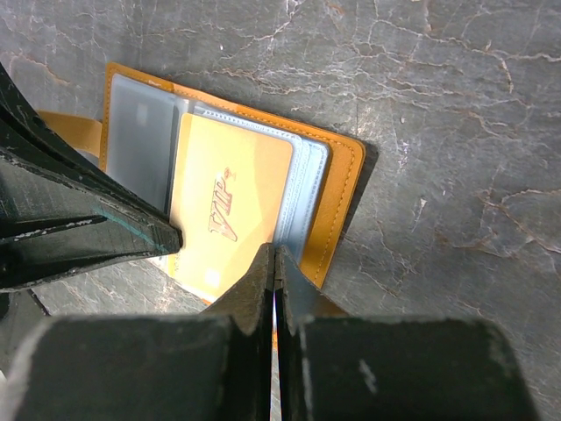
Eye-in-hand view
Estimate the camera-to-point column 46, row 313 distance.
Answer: Approx. 0.287 m.
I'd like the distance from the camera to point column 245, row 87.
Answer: Approx. 0.159 m.
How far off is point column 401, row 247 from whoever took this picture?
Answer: Approx. 0.132 m.
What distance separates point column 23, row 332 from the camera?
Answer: Approx. 0.308 m.
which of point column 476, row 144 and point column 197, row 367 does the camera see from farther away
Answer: Point column 476, row 144.
